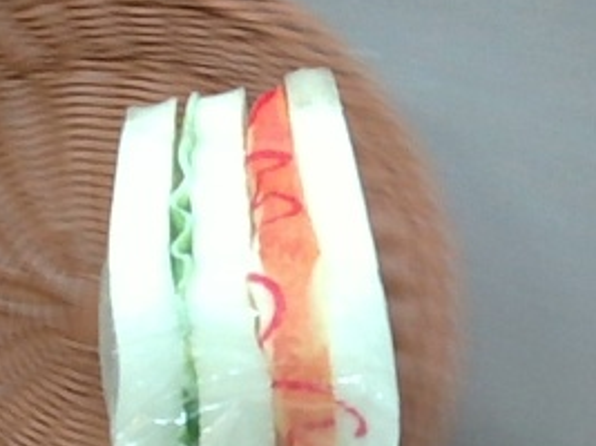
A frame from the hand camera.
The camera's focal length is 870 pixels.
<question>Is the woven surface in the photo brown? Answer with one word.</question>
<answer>Yes</answer>
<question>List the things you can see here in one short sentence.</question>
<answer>There is a sandwich with green and red-orange fillings, a round brown woven mat or basket, and a plain grey surface.</answer>
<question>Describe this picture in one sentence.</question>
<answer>A slightly blurry close-up shows a layered white-bread sandwich, apparently in clear wrapping, on a round brown woven piece against a grey background.</answer>
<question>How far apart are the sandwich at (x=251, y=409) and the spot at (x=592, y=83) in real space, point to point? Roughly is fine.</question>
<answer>0.28 m</answer>
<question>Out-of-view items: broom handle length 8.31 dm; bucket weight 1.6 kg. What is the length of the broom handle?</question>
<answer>The broom handle is 8.31 dm long.</answer>
